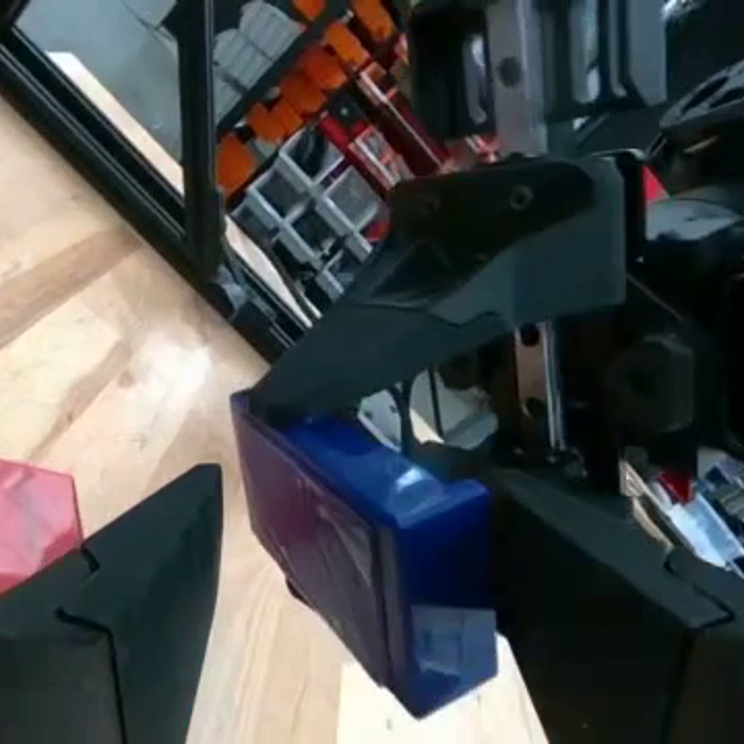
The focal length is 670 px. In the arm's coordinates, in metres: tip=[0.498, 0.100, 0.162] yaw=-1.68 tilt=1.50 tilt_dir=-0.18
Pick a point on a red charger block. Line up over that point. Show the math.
Red charger block: at (5, 519)
Spot straight below the gripper: (347, 486)
Error right in the image ≈ -0.021 m
Error up in the image ≈ 0.082 m (measured in the arm's xy plane; from this camera angle, the point appears below the landing spot)
Image right, in the arm's axes = (cos(yaw), sin(yaw)) = (cos(-1.68), sin(-1.68)) = (-0.109, -0.994)
Image up, in the arm's axes = (-sin(yaw), cos(yaw)) = (0.994, -0.109)
Move = error right · image right + error up · image up = -0.021 · (-0.109, -0.994) + 0.082 · (0.994, -0.109) = (0.084, 0.012) m
Target = tip + move = (0.498, 0.100) + (0.084, 0.012) = (0.582, 0.112) m
Distance to move = √(0.084² + 0.012²) = 0.085 m
Lined up to begin with (within 0.02 m)? 0.085 ≥ 0.02, so no
